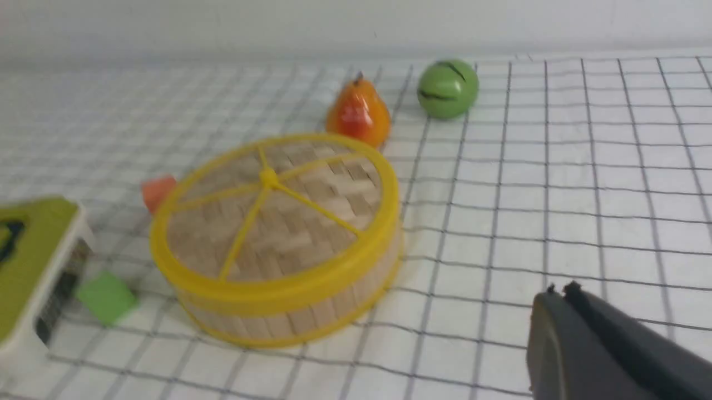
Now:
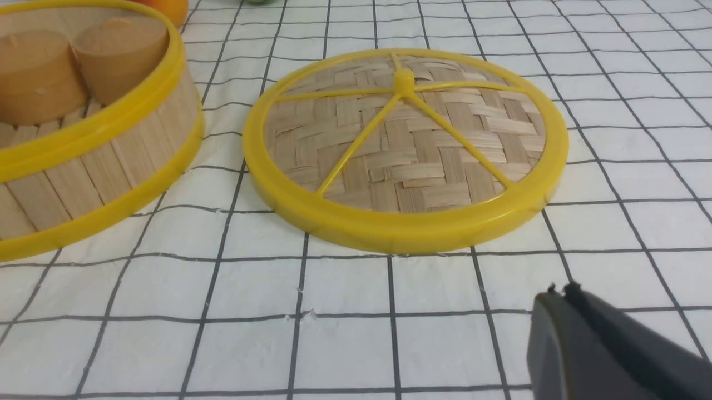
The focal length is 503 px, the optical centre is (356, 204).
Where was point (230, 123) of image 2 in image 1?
[423, 249]
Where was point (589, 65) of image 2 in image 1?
out of view
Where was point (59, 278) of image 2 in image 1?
[308, 371]
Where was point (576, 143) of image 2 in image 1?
out of view
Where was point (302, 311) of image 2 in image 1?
out of view
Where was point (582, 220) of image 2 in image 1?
out of view
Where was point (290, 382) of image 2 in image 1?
out of view
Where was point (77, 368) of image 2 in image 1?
out of view
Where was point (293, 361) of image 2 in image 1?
out of view
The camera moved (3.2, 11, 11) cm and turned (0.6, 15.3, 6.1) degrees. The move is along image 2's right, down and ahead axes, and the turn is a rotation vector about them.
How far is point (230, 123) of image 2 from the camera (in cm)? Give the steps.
Match in image 1: (423, 249)
Lens distortion: small
With the camera's turn undone = (423, 249) rotated by (-0.6, -15.3, -6.1) degrees = (293, 254)
Disparity in y = 254 - 123 = 131 px
Pixels from centre = 254 - 204 = 50 px
Depth = (focal length × move down - pixels from centre × move ahead) / disparity = (503 × 11 - 50 × 11) / 131 = (5533 - 550) / 131 = 4983 / 131 = 38.0 cm
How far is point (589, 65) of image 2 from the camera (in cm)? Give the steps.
Match in image 1: out of view, so can't triangulate
Estimated depth ≈ 43.7 cm
